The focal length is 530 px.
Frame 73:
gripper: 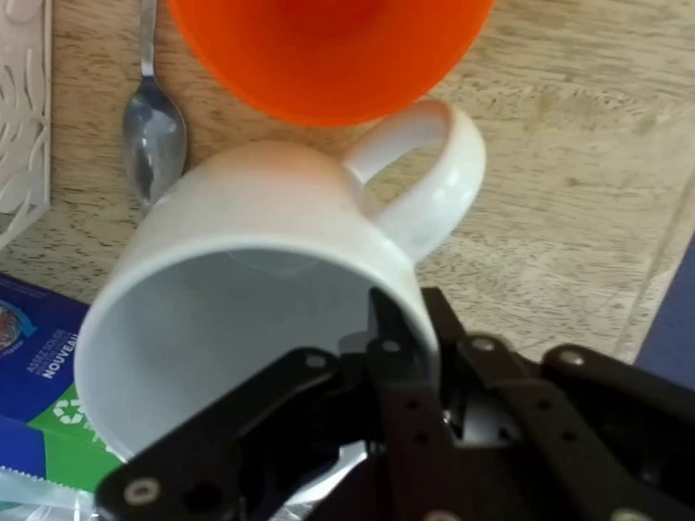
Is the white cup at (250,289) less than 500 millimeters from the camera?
Yes.
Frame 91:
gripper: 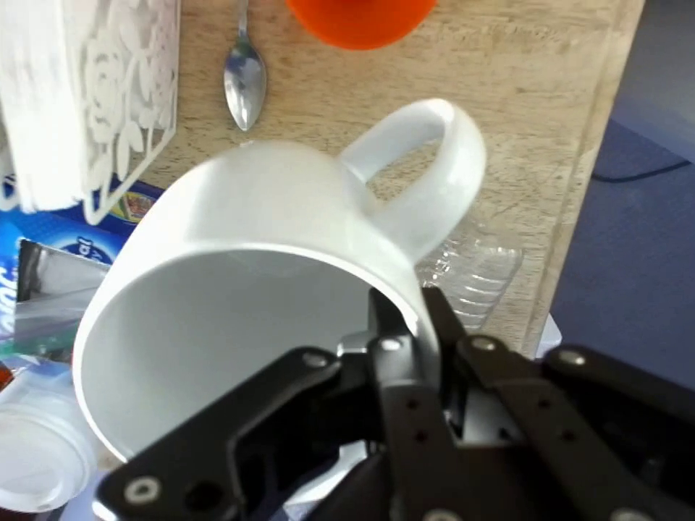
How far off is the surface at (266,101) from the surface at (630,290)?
Roughly 1469 millimeters.
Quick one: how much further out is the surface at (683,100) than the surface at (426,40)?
Roughly 326 millimeters.
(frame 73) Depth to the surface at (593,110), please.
Roughly 215 millimeters.
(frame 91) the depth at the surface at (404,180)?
Roughly 374 millimeters.
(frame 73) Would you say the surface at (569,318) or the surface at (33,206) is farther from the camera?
The surface at (569,318).
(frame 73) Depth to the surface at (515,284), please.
Roughly 252 millimeters.
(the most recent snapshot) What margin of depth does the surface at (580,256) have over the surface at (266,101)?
Roughly 1140 millimeters.
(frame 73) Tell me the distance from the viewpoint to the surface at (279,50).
Roughly 165 millimeters.
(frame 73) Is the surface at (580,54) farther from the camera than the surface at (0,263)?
No.
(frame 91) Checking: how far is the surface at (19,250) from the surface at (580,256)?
Roughly 1438 millimeters.
